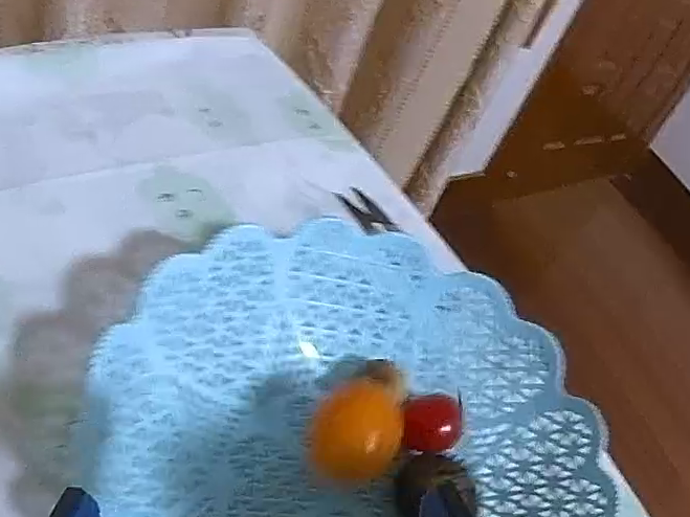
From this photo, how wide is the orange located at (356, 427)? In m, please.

0.038 m

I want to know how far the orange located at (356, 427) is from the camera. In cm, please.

24.7 cm

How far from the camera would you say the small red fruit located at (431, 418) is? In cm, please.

27.0 cm

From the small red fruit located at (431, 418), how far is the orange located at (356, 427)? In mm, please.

43 mm

